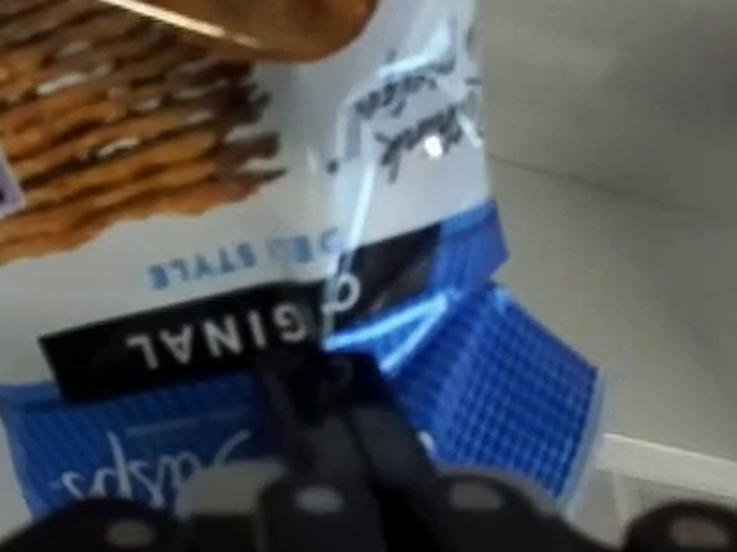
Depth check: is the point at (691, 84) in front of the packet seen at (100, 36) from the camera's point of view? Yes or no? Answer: No.
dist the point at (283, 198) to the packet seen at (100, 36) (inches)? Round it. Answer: About 1 inch.
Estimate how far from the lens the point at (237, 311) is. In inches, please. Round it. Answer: About 6 inches.
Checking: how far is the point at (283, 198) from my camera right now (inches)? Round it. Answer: About 6 inches.
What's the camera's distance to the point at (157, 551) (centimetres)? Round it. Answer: About 11 centimetres.
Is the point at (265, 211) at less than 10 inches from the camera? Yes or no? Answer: Yes.
